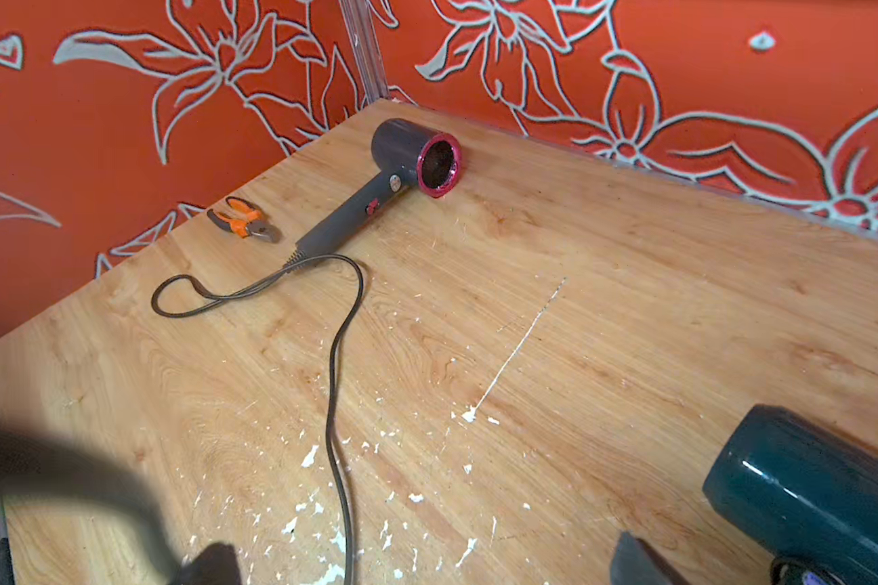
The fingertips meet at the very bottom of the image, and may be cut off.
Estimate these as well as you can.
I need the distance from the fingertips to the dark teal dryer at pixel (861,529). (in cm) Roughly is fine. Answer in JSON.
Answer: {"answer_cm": 25}
